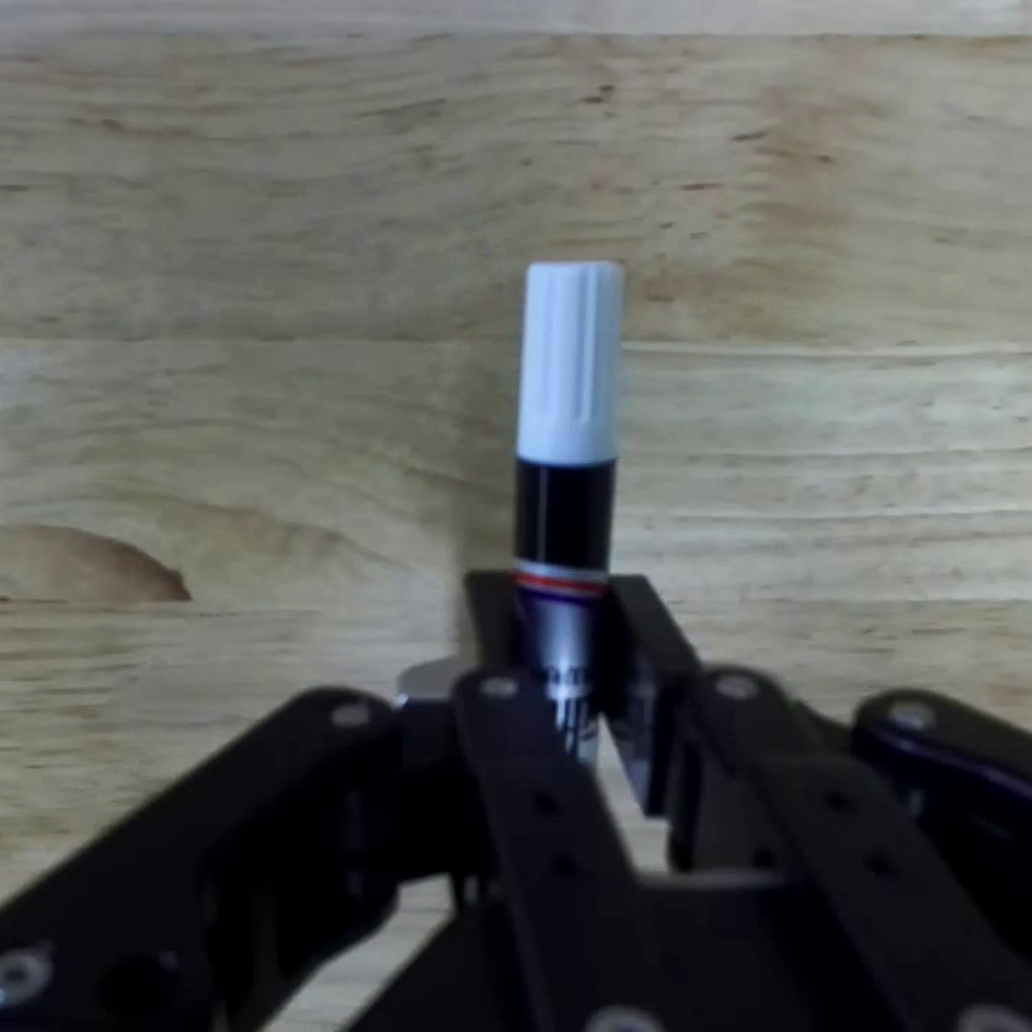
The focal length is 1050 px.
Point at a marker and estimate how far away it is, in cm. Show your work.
Location: (575, 288)
Endpoints: (517, 509), (611, 512)
Size in pixels = sqrt((611 - 517)^2 + (512 - 509)^2) = 94 px
True size: about 1.4 cm
Depth = focal length * true size / size in pixels = 1050 * 1.4 / 94 = 15.6 cm
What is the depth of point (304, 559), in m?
0.203
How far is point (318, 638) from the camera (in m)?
0.208
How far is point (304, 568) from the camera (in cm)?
20.4
